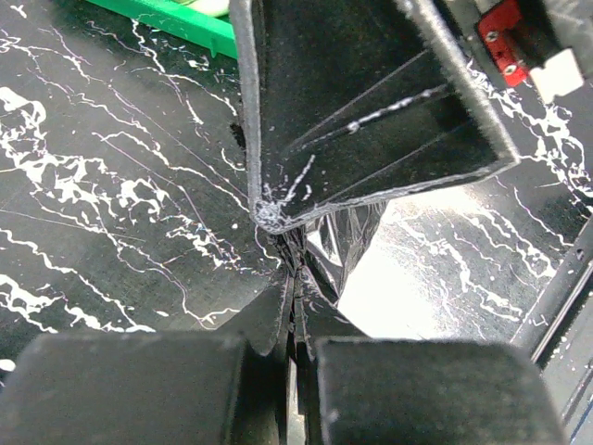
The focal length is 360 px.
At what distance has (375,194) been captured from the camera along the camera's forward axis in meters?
0.100

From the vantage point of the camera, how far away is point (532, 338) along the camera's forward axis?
1.210 feet

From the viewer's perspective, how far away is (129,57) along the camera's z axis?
1.120ft

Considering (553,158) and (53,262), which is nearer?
(53,262)

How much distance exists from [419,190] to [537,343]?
1.234ft

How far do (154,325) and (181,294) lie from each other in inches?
1.43

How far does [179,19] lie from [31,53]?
15.7cm

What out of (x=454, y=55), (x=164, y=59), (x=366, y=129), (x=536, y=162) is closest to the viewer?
(x=454, y=55)

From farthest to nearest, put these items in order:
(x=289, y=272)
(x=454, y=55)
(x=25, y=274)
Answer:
(x=25, y=274) → (x=289, y=272) → (x=454, y=55)

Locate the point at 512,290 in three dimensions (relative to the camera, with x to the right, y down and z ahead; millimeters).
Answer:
(221, 66, 367)

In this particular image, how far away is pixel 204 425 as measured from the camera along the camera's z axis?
30mm

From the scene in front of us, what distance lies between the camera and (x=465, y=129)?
76 millimetres

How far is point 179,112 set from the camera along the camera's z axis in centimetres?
34.3

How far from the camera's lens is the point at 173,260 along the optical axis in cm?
33.2

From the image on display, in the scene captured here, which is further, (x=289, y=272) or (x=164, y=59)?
(x=164, y=59)

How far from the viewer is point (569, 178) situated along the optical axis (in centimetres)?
38.5

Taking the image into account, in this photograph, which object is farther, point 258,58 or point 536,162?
point 536,162

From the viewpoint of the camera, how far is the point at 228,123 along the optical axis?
347 millimetres

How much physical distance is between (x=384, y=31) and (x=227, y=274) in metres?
0.290

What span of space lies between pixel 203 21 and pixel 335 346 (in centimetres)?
31.9

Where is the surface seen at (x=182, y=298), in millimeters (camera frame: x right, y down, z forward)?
(-105, 66, 330)

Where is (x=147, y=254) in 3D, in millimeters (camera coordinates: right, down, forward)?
(-137, 26, 329)
